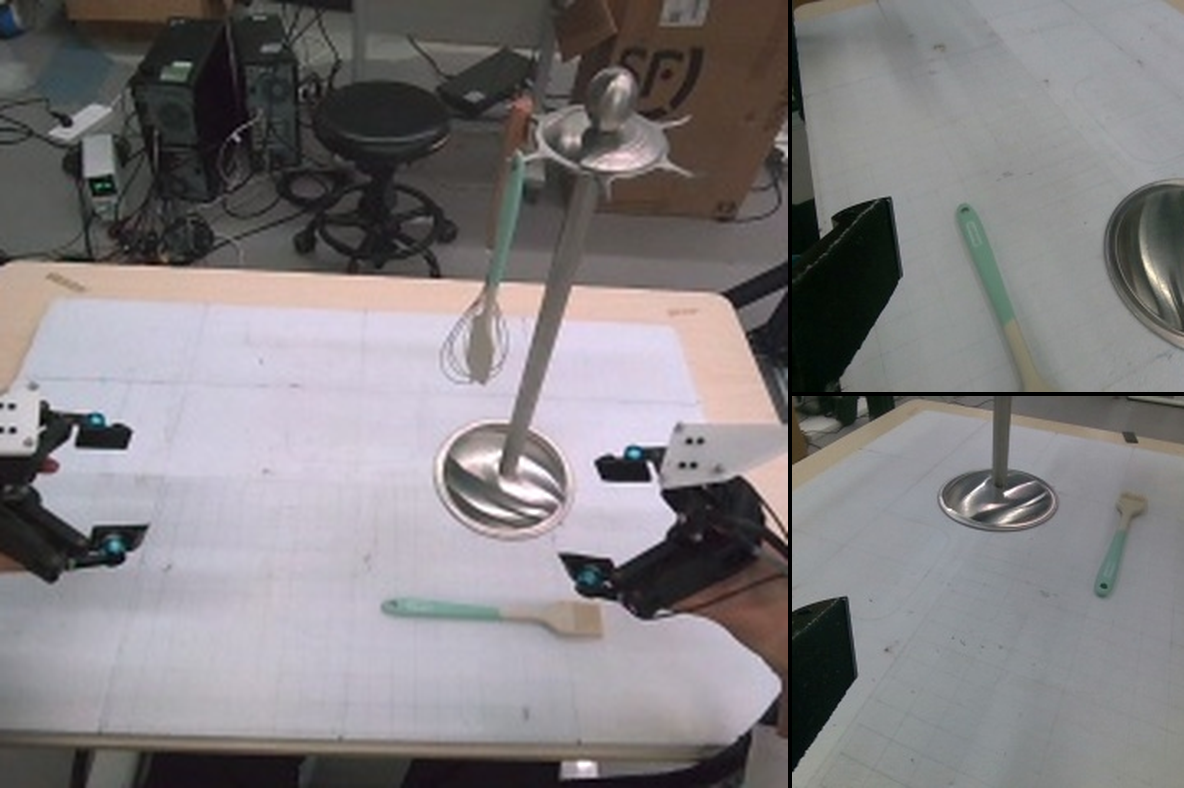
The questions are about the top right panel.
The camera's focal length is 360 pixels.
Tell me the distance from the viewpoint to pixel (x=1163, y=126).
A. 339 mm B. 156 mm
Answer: A. 339 mm
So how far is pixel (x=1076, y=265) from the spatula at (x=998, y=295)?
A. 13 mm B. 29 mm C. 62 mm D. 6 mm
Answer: C. 62 mm
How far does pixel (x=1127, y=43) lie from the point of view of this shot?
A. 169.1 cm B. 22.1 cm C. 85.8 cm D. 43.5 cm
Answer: D. 43.5 cm
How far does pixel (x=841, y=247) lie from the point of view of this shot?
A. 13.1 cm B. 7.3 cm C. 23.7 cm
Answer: B. 7.3 cm
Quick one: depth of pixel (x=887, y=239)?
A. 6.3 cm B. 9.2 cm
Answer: B. 9.2 cm
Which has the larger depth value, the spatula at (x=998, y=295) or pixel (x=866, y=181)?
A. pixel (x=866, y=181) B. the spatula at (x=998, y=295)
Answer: A. pixel (x=866, y=181)
